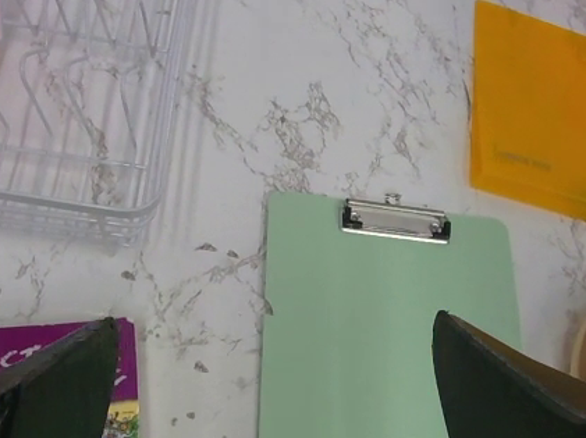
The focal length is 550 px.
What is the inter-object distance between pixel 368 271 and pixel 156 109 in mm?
219

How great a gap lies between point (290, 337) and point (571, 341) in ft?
0.81

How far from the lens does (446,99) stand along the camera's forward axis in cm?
54.0

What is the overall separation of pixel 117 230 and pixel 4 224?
0.08 metres

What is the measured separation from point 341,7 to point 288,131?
162 mm

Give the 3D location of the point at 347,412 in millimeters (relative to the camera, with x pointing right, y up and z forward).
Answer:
(39, -141, 388)

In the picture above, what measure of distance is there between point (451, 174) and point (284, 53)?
0.19 m

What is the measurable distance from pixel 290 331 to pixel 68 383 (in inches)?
11.77

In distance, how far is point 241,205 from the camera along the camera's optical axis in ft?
1.44

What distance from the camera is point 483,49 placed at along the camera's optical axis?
1.893ft

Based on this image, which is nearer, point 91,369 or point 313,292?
point 91,369

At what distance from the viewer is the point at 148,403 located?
35.9 cm

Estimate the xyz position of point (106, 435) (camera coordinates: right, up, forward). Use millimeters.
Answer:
(-114, -133, 320)

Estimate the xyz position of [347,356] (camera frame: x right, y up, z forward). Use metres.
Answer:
(0.041, -0.104, 0.405)

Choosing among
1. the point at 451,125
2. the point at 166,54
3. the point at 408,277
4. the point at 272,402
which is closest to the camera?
the point at 272,402

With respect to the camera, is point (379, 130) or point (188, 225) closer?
point (188, 225)

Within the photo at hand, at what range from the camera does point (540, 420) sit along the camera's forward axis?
0.09 meters

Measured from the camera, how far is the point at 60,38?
18.20 inches

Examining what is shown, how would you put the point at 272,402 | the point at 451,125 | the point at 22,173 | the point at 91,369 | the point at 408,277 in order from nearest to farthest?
the point at 91,369, the point at 272,402, the point at 22,173, the point at 408,277, the point at 451,125

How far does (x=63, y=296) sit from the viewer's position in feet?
1.23

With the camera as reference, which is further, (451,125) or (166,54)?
(451,125)

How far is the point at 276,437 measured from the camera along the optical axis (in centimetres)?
36.8

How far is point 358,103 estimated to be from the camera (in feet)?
1.68
